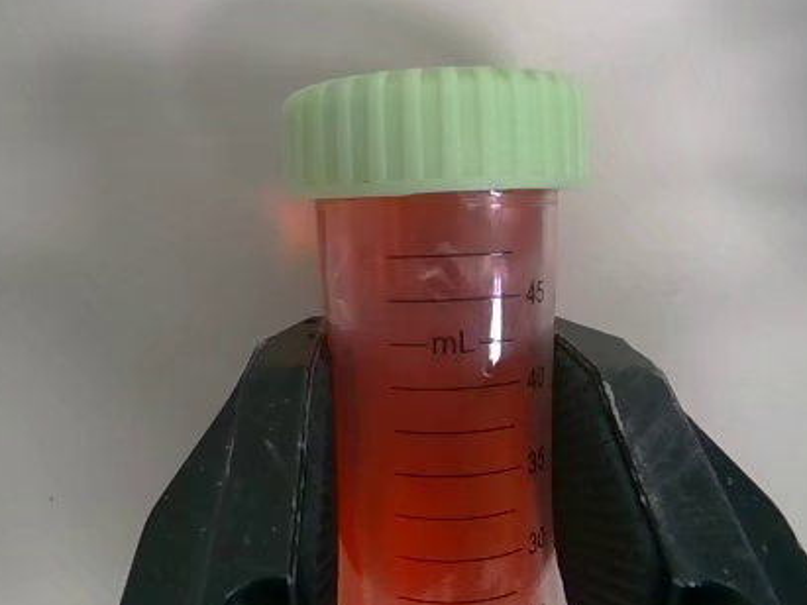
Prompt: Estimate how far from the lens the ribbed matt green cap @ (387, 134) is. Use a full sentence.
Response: The camera sees the ribbed matt green cap @ (387, 134) at a depth of 0.08 metres.

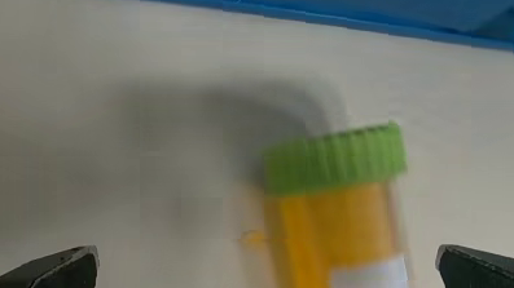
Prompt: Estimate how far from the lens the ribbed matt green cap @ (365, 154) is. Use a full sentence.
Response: The camera sees the ribbed matt green cap @ (365, 154) at a depth of 0.12 metres.

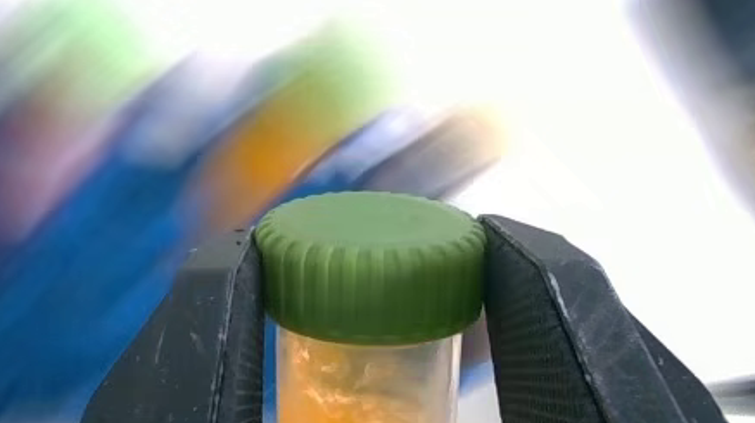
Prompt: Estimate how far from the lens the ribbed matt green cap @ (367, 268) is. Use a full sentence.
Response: The camera sees the ribbed matt green cap @ (367, 268) at a depth of 0.09 metres.

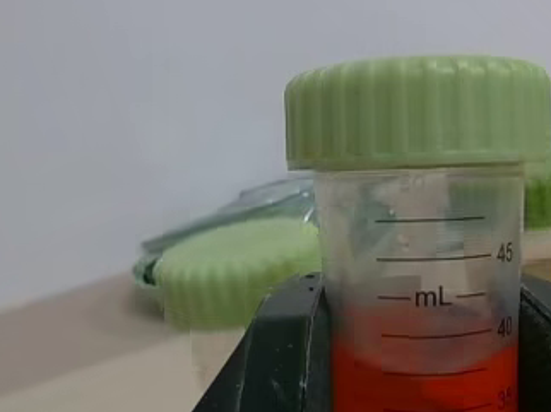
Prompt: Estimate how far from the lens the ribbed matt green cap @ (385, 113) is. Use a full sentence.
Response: The camera sees the ribbed matt green cap @ (385, 113) at a depth of 0.08 metres.

